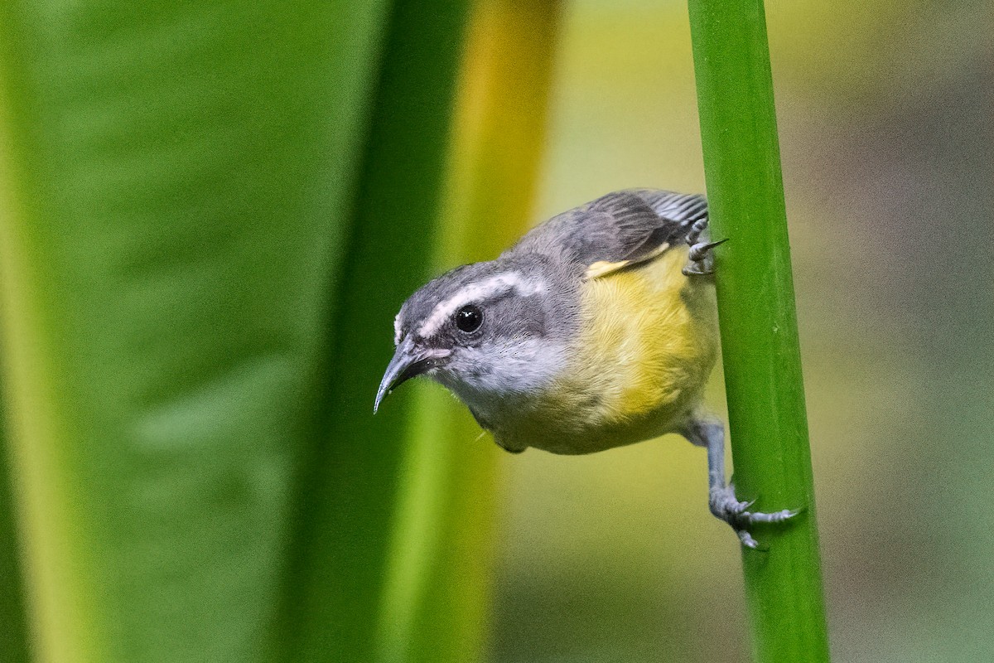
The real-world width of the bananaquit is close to 45 millimeters.
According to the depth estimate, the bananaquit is 242 millimeters from the camera.
